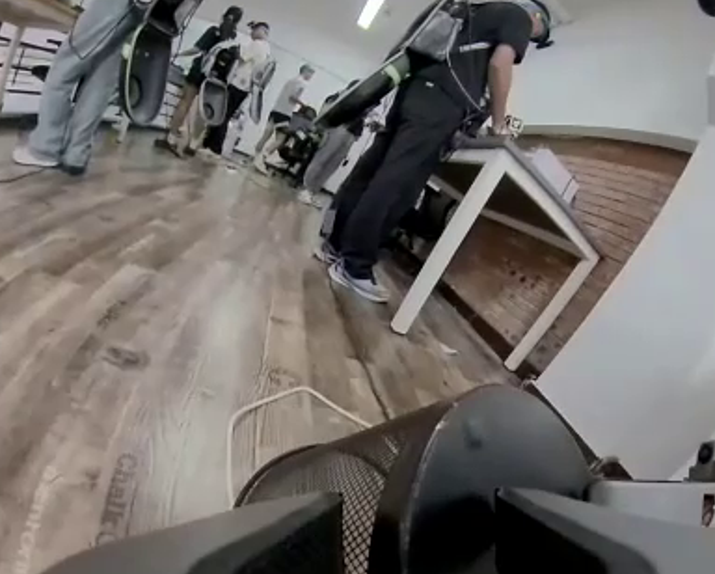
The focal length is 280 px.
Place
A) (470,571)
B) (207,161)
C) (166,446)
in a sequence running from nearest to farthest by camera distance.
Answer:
1. (470,571)
2. (166,446)
3. (207,161)

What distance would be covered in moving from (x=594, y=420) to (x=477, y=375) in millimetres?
487

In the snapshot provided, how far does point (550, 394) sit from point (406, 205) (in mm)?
976

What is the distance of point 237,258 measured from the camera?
3.365 feet

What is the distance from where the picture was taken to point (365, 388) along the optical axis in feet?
2.094

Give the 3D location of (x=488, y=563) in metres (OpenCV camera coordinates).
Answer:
(0.049, 0.111, 0.071)

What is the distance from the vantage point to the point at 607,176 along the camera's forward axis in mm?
1170

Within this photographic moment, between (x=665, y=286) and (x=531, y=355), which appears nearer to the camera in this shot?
(x=665, y=286)

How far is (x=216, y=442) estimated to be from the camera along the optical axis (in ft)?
1.198

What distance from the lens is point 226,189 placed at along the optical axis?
81.87 inches

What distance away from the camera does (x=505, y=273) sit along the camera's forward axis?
1.614 metres

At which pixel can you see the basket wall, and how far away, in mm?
(384, 515), 84 mm

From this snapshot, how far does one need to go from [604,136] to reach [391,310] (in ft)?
5.220

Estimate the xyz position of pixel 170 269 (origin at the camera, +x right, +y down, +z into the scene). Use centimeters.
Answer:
(-51.7, -6.6, 75.4)

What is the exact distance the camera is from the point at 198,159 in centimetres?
294.0

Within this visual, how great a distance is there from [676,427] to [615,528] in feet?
3.449

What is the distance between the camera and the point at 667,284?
0.622 m

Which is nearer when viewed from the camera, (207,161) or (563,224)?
(563,224)
